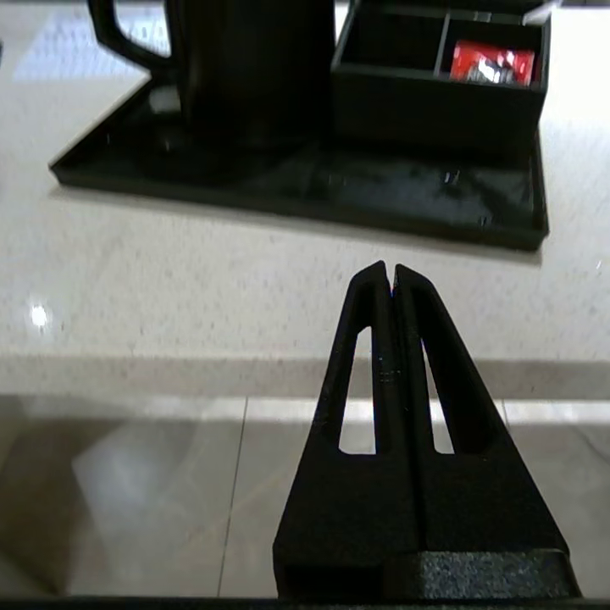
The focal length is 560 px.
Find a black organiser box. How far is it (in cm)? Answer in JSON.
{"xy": [404, 107], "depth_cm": 43.3}
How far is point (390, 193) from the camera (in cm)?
41.1
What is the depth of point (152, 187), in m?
0.403
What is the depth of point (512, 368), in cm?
31.2
